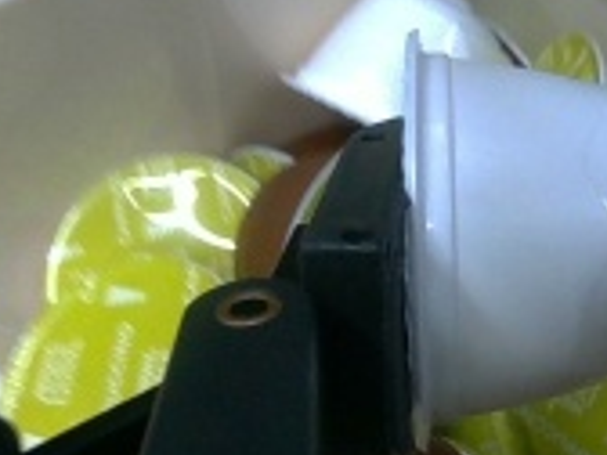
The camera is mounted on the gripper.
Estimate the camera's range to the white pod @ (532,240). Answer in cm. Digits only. 8.4
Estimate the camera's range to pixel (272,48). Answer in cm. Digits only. 17.3
